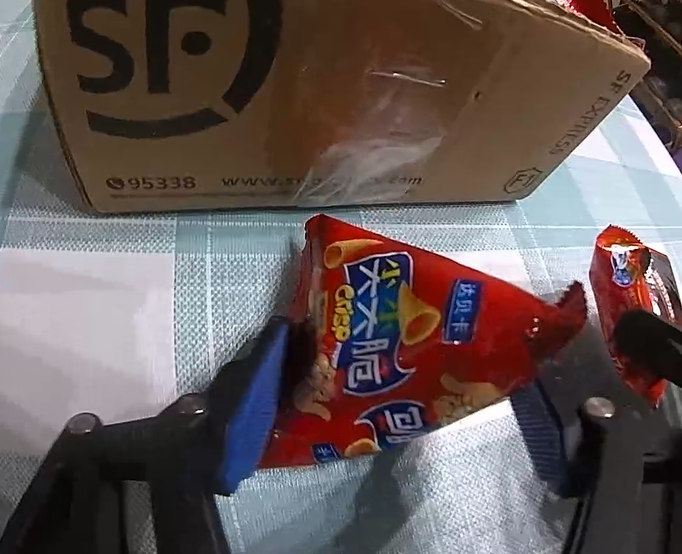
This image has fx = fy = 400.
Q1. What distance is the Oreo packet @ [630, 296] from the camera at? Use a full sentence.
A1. Relative to the camera, the Oreo packet @ [630, 296] sits at a depth of 12.7 cm.

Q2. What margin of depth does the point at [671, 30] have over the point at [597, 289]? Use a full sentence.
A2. Along the optical axis, the point at [671, 30] is offset behind the point at [597, 289] by 73.8 cm.

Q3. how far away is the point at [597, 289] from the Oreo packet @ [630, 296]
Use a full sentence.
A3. The actual distance between the Oreo packet @ [630, 296] and the point at [597, 289] is close to 1.7 cm.

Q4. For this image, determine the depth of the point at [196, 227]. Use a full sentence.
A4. From where the picture was taken, the point at [196, 227] is about 13.9 cm away.

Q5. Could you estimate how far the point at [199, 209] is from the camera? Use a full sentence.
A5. The estimated depth of the point at [199, 209] from the camera is 13.8 cm.

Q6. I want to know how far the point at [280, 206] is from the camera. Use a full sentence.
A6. The distance from the camera to the point at [280, 206] is 14.8 cm.

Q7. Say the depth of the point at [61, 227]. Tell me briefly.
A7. The point at [61, 227] sits 12.3 cm from the camera.

